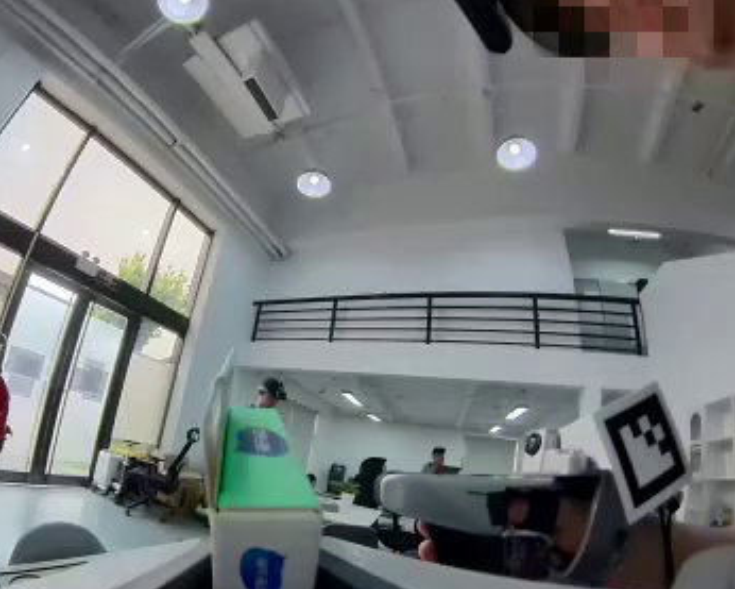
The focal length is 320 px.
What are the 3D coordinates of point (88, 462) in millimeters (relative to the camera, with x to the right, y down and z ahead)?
(-3335, 1961, 2514)

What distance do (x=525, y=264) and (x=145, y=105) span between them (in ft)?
19.505

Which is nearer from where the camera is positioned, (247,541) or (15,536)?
(247,541)

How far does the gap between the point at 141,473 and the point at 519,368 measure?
16.882 ft

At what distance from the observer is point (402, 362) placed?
488.5cm

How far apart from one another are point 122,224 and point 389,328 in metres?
4.324

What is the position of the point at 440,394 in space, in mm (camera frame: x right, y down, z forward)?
(1306, 1641, 5510)

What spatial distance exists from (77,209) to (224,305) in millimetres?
2796

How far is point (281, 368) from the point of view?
5208 millimetres

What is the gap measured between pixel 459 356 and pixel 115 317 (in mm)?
4858

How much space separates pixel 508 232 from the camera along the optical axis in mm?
5777

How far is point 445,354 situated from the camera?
485.1 cm

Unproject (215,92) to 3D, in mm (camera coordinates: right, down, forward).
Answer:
(-1775, -2831, 3841)

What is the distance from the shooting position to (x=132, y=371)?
3454 mm

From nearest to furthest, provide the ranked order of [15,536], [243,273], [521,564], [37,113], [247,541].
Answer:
1. [247,541]
2. [521,564]
3. [15,536]
4. [37,113]
5. [243,273]

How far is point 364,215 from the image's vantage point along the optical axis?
660.2 cm

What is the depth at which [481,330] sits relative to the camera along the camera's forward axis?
500.7 centimetres

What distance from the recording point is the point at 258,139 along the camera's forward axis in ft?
18.158

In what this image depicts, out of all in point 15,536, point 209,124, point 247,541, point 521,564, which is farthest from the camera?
point 209,124

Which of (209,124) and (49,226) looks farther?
(209,124)

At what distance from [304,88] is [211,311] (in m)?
3.887

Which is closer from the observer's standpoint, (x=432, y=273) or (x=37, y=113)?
(x=37, y=113)

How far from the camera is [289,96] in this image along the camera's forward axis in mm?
4234
